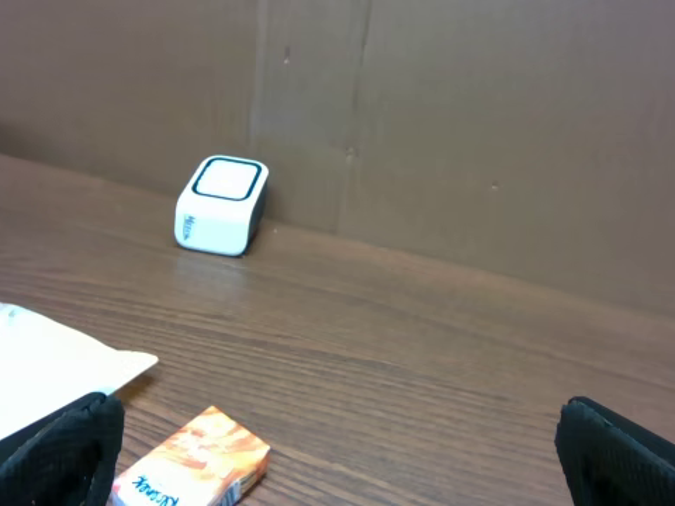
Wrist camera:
Left/right offset of the orange box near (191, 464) with respect to the end effector (cm)? Digits only. Count left as positive.

+8.5

Report the depth value at the orange box. Give it in cm. Digits only.

25.7

by how far is the orange box above or below the gripper axis in the wrist cam image
Give it in cm. Digits only. Count up as positive.

-14.5

